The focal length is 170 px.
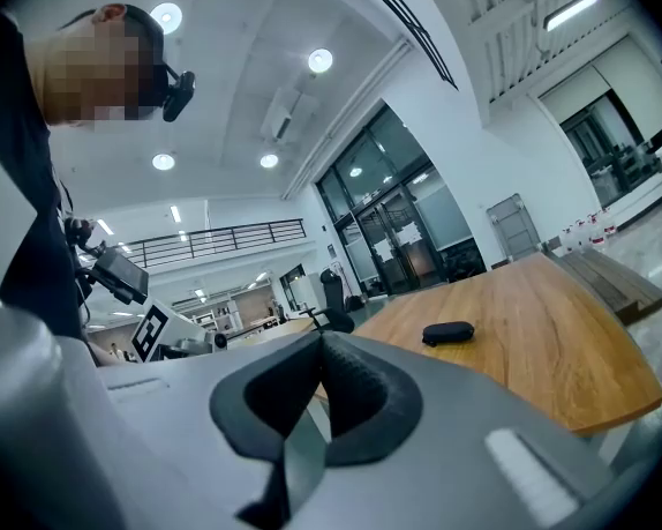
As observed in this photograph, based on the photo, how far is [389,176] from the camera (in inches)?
145.22

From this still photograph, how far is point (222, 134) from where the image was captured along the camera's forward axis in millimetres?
3313

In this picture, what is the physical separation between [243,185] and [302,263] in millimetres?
3494

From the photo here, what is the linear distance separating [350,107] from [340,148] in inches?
43.41

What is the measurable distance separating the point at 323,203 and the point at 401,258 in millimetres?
2947

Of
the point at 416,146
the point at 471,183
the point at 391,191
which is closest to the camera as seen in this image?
the point at 471,183

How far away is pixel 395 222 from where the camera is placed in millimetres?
3924

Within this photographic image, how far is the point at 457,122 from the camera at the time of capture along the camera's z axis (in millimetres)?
2036

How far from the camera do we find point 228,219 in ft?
15.413

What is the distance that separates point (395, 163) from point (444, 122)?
1.421m

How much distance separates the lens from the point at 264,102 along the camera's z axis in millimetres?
2984

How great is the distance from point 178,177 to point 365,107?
17.696 feet

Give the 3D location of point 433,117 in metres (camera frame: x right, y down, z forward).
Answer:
(1.908, -2.636, 2.280)

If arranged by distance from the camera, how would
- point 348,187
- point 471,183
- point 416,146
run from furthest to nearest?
point 348,187, point 416,146, point 471,183

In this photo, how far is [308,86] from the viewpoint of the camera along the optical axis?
2.733 meters

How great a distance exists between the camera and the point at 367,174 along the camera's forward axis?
4.127 metres

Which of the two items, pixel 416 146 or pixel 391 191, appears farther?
pixel 391 191

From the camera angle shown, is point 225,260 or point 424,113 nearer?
point 424,113

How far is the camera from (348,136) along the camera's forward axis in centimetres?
377.8

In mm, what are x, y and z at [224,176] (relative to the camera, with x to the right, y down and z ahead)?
(-3344, -2726, 4497)

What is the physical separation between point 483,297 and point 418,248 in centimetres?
339.6

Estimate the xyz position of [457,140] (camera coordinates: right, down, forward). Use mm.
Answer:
(2194, -2063, 2173)
